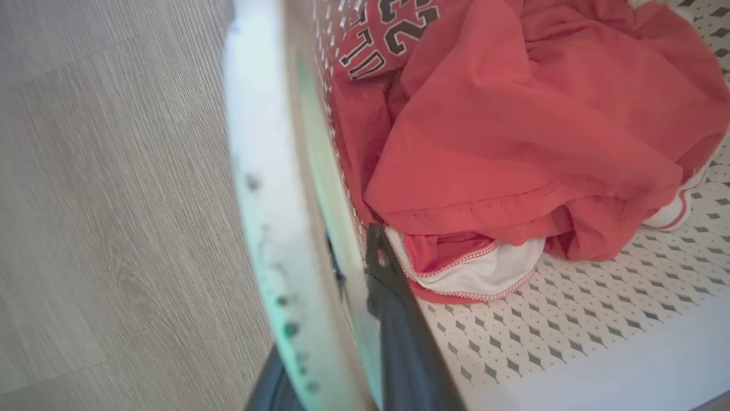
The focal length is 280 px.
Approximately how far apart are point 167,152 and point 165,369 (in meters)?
0.254

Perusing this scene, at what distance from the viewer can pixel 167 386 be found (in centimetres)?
32.1

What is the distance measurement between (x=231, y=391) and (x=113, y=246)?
0.216m

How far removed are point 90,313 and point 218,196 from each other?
206 mm

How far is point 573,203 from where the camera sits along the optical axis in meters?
0.150

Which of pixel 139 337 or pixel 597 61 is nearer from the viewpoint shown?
pixel 597 61

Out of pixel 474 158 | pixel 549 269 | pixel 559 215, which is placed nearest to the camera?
pixel 474 158

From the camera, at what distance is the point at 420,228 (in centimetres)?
15.5

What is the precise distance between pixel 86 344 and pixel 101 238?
0.133 m

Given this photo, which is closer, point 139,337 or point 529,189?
point 529,189

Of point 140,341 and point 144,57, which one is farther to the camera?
point 140,341

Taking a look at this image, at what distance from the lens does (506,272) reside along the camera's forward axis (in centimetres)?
17.1

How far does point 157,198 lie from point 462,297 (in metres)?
0.313

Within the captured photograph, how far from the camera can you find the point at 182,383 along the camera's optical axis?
12.68 inches

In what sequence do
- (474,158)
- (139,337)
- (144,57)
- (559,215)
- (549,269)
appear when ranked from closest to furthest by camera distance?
1. (474,158)
2. (559,215)
3. (549,269)
4. (144,57)
5. (139,337)

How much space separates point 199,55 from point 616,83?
1.153 ft

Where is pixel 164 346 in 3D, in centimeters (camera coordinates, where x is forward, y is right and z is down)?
(31.4, -23.0, 17.5)

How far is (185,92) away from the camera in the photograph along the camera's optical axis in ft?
0.941

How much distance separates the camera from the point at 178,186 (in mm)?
295

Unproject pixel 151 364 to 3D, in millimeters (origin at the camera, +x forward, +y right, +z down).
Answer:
(316, -249, 199)

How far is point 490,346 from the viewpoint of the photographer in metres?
0.152

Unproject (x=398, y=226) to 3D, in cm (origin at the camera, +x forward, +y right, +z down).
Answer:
(15.6, 2.0, 1.7)

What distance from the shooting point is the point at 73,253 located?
0.294m
